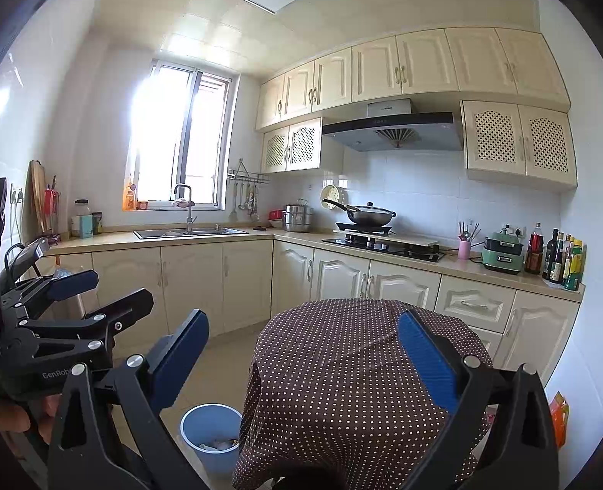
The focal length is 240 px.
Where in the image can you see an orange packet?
(558,417)

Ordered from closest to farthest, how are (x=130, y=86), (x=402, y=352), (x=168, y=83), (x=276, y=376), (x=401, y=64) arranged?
(x=276, y=376) < (x=402, y=352) < (x=401, y=64) < (x=130, y=86) < (x=168, y=83)

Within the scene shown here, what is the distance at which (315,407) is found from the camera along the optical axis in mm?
302

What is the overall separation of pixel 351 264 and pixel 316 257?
10.26 inches

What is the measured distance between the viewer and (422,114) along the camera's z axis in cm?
103.1

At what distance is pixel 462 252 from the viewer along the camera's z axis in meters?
1.233

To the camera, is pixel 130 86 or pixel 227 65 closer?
pixel 130 86

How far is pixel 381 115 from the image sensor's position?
4.321ft

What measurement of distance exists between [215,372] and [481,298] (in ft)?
5.019

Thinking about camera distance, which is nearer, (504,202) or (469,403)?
(469,403)

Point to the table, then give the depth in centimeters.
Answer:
(361, 371), 39.5 centimeters

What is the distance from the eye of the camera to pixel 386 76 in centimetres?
118.8

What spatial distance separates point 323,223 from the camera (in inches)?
85.46

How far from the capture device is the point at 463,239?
124.8cm

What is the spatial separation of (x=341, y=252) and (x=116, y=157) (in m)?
1.785

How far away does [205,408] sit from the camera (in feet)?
2.284

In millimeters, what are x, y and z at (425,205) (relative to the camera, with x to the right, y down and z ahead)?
(894, -284, 1523)

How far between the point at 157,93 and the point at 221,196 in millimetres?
1197

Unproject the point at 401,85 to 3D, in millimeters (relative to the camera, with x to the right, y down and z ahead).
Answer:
(623, -992, 1134)
